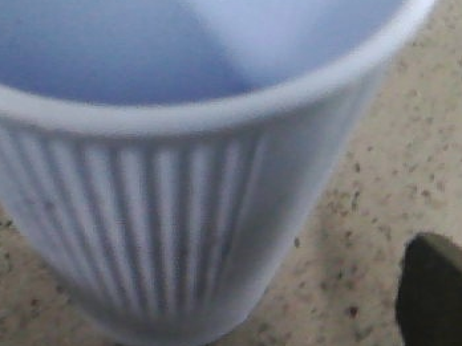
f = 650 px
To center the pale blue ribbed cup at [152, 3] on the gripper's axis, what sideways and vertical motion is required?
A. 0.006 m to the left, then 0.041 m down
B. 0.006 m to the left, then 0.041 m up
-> B. 0.006 m to the left, then 0.041 m up
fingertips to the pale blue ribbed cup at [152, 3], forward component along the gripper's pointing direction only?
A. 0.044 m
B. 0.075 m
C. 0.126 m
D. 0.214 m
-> A. 0.044 m
